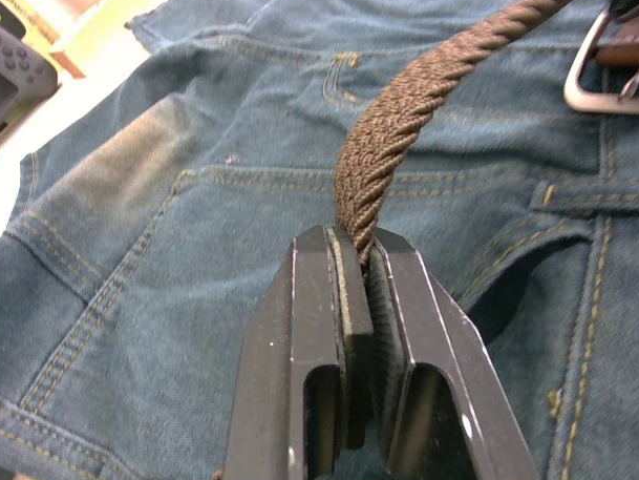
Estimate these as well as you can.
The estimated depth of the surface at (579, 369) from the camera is 0.103m.
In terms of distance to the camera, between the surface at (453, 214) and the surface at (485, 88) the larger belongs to the surface at (485, 88).
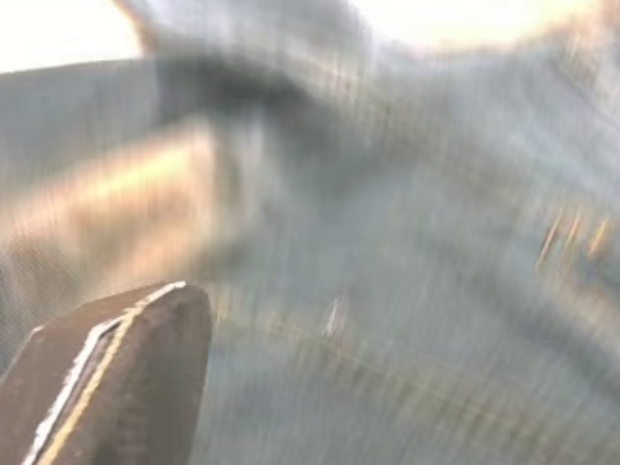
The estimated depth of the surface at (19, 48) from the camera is 0.332m.
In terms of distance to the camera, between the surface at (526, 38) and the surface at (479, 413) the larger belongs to the surface at (526, 38).
